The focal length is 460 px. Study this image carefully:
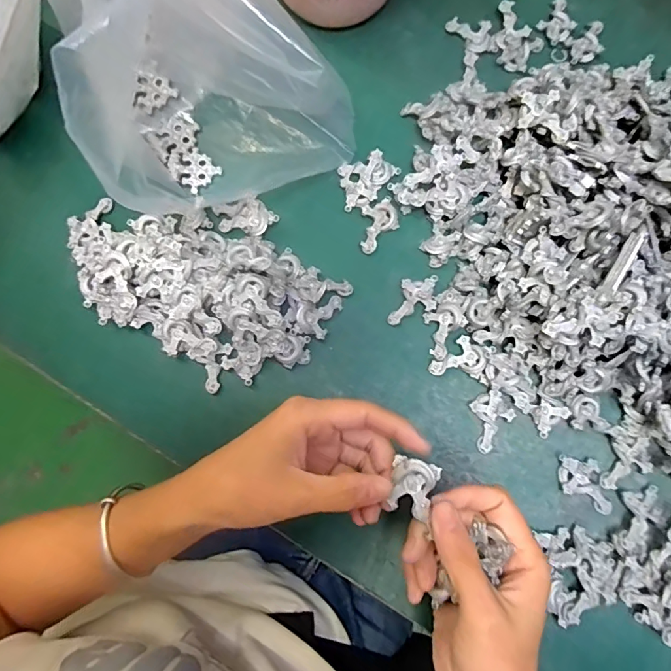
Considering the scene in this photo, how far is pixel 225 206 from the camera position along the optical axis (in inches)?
15.36

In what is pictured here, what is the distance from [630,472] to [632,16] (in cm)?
42.1

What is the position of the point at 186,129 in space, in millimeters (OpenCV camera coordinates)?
(-132, -182, 404)

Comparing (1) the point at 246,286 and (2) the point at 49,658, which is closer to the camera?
(2) the point at 49,658

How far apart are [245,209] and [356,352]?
0.151m

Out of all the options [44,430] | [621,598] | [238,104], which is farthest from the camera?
[44,430]

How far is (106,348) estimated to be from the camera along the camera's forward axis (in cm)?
37.8

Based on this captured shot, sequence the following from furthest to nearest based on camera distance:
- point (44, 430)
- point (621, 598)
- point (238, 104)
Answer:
point (44, 430) → point (238, 104) → point (621, 598)

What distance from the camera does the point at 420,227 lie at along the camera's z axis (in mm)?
385

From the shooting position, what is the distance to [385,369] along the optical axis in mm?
362

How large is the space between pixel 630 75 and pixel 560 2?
111 mm

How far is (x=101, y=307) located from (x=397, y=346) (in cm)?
23.7

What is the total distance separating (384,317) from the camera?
371 millimetres

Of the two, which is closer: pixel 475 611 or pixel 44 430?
pixel 475 611

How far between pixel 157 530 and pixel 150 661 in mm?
68

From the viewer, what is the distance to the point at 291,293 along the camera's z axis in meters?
0.368

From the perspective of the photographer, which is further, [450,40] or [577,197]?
[450,40]

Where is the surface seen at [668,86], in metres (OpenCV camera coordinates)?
(0.293, -0.219, 0.403)

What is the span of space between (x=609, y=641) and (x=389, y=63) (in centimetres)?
49.7

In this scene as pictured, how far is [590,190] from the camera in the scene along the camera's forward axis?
0.338 meters

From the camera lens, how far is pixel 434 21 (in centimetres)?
42.8

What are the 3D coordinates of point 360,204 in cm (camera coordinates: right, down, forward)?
(2.1, -11.1, 38.8)

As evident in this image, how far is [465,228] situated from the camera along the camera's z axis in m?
0.372
